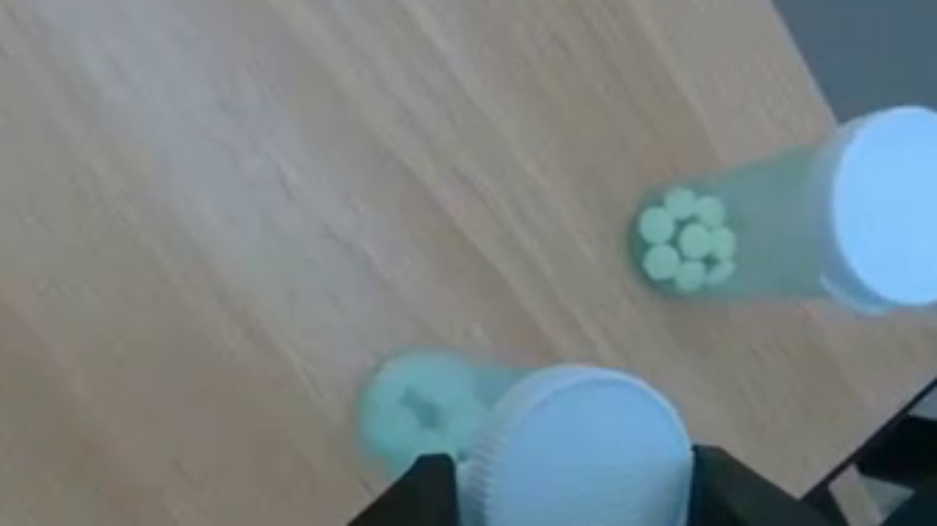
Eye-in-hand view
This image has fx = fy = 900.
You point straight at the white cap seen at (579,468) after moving 0.1 cm right and 0.8 cm up.
